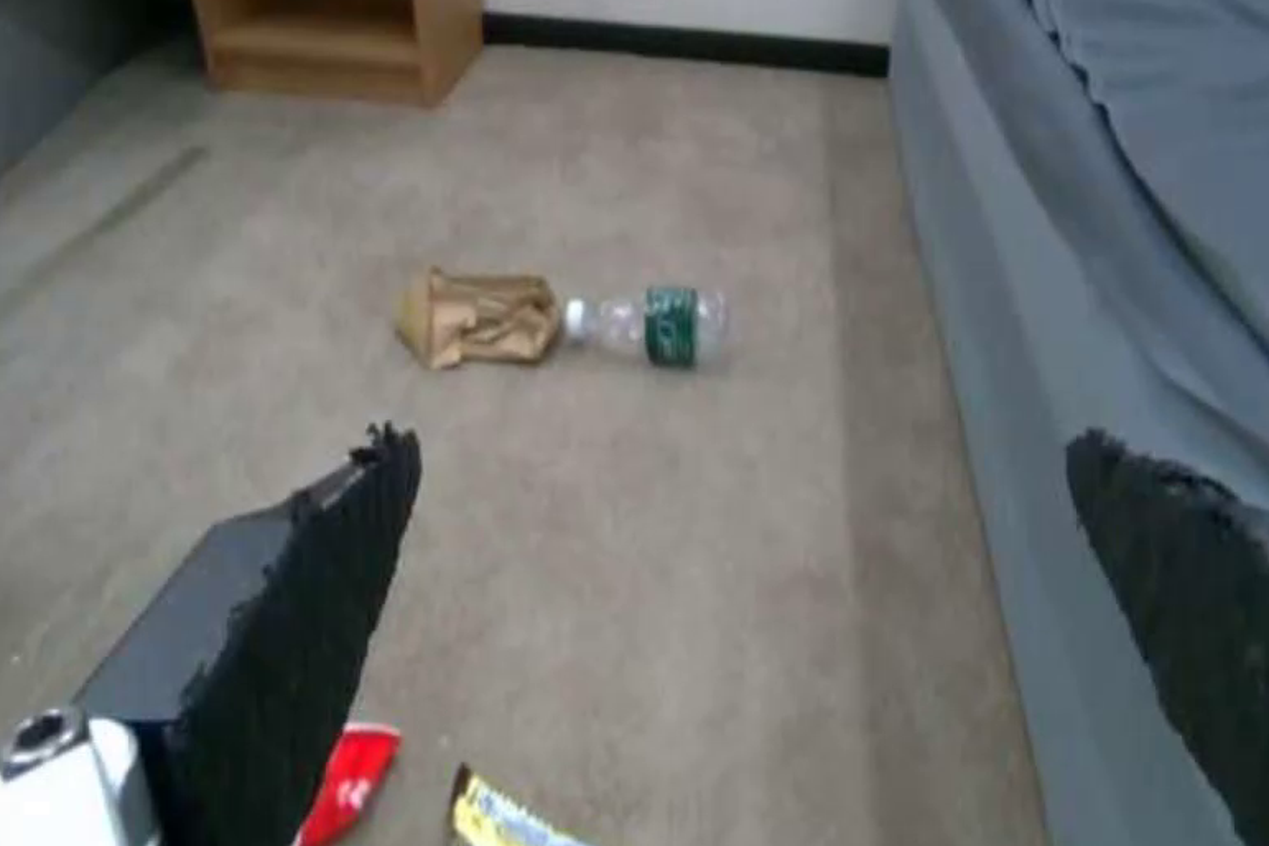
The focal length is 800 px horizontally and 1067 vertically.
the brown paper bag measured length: 18 centimetres
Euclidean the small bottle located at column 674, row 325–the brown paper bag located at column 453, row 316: 24 centimetres
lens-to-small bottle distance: 87 centimetres
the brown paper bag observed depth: 88 centimetres
